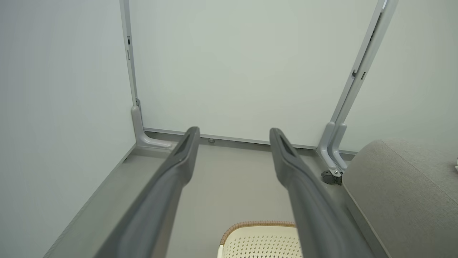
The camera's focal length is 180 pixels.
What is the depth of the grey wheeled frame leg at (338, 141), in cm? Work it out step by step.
Actual span ≈ 20.1 cm
Edge pixels: (338, 125), (338, 166)
Span in pixels = 166 - 125 = 41 px
Distance from the camera = focal length * actual span / span in pixels = 180 * 20.1 / 41 = 88.2 cm
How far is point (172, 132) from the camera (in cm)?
90.3
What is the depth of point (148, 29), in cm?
67.9
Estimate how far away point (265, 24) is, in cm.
67.7
